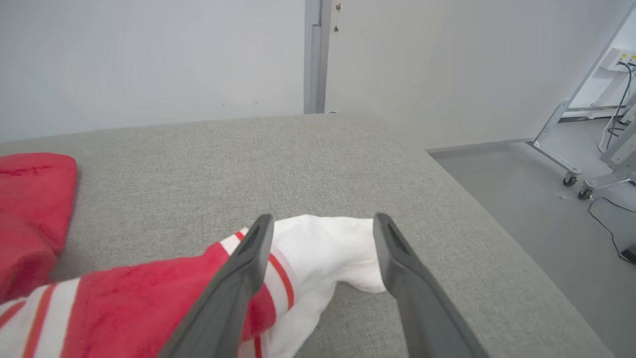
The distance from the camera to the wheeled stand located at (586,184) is 32 inches.
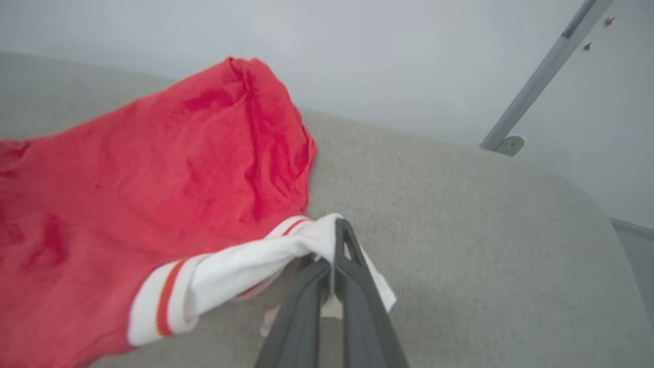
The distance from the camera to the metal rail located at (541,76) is 16 inches.
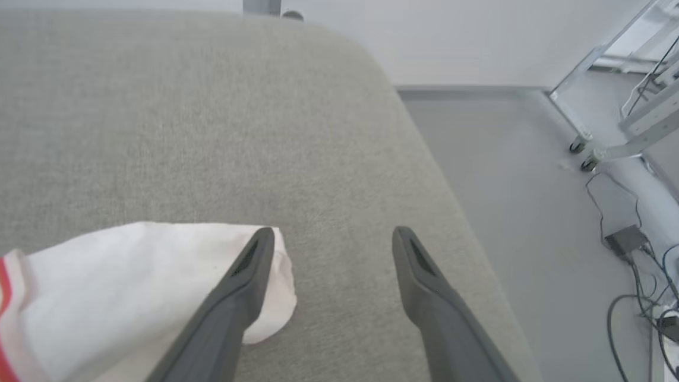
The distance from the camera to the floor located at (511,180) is 31 inches.
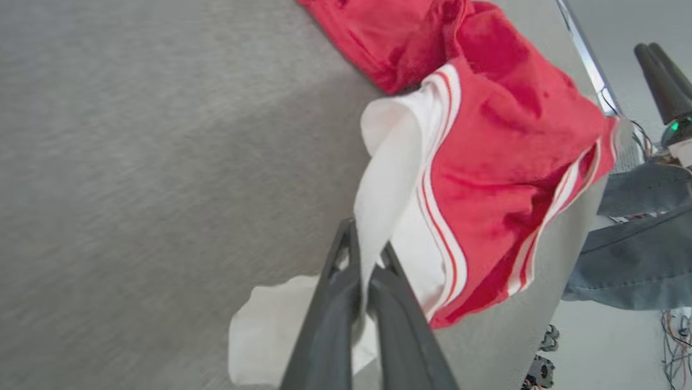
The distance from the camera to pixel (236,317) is 6 inches.
